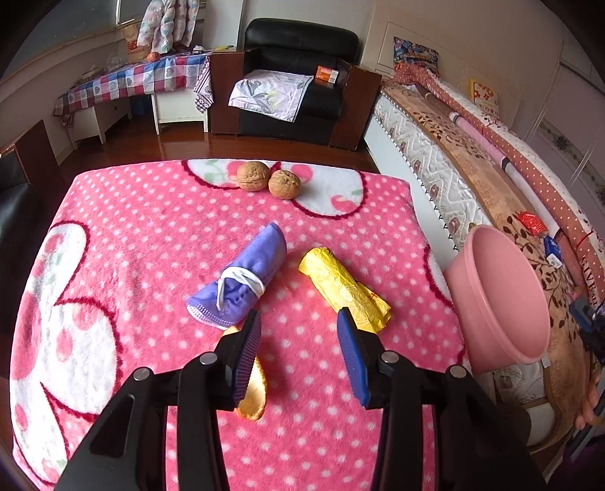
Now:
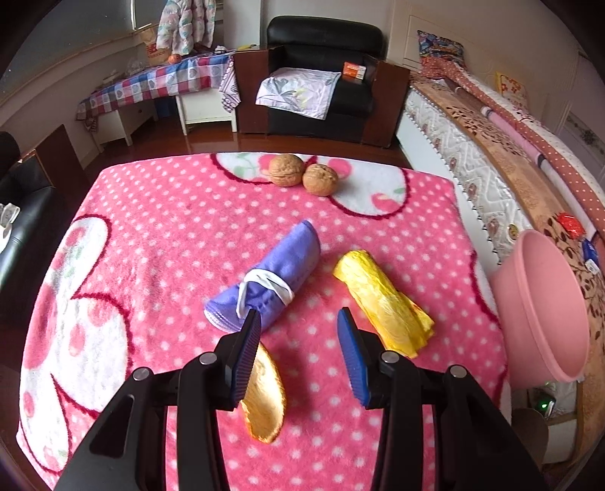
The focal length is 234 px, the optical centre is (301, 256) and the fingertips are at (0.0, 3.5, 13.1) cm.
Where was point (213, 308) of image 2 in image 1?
[195, 303]
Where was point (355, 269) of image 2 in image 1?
[317, 264]
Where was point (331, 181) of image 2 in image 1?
[293, 185]
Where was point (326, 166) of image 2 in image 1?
[289, 172]
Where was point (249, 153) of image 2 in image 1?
[218, 160]
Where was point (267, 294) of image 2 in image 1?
[242, 289]
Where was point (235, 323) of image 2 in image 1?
[216, 315]
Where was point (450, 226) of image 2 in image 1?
[405, 223]
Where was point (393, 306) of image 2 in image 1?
[353, 294]
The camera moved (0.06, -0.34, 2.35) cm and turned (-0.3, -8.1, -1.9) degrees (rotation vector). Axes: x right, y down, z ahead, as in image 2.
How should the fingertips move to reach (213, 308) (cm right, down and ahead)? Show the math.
Same point in image 1: (195, 303)
Lens distortion: too large to triangulate
Depth ≈ 14.1 cm
Right of the camera ≈ -5.7 cm
Down from the camera ≈ 3.4 cm
From the fingertips = (right, down, depth) - fingertips = (-5.7, 3.4, 14.1) - (0.0, 3.5, 13.1) = (-5.7, -0.1, 1.0) cm
Between the fingers? no
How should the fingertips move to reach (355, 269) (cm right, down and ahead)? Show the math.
Same point in image 1: (317, 264)
Lens distortion: small
Without the rotation = (317, 264) rotated by (0.3, 8.1, 1.9) degrees = (351, 264)
Parallax in y = 264 - 269 = -5 px, too small to triangulate
Depth ≈ 17.3 cm
Right of the camera = (x - centre x) · depth / focal length = (355 - 301) · 17.3 / 234 = 4.0 cm
Down from the camera = (y - centre y) · depth / focal length = (269 - 256) · 17.3 / 234 = 1.0 cm
From the fingertips = (right, down, depth) - fingertips = (4.0, 1.0, 17.3) - (0.0, 3.5, 13.1) = (4.0, -2.5, 4.2) cm
Between the fingers? no
